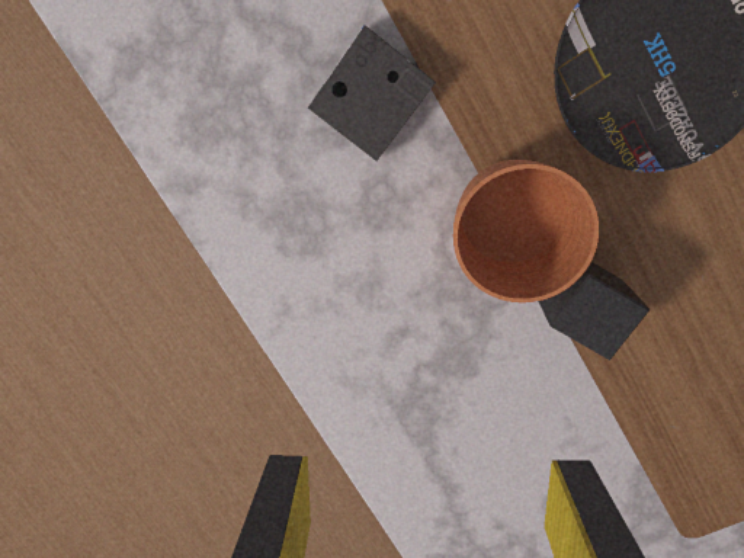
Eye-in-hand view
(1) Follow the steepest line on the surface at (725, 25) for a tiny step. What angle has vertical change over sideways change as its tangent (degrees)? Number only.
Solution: 0
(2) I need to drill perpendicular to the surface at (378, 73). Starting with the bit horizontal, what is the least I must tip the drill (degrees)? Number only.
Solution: 89
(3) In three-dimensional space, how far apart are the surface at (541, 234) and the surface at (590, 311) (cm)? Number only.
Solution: 7
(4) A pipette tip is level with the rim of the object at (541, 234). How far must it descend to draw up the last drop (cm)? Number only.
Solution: 6
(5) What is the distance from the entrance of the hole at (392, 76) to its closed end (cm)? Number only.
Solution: 1
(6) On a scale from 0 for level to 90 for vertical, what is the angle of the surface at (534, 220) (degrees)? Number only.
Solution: 0
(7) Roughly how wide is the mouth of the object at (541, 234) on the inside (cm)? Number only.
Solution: 8
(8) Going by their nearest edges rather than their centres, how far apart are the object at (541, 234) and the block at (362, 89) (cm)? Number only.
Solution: 6
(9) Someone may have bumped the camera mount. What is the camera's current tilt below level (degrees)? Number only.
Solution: 70
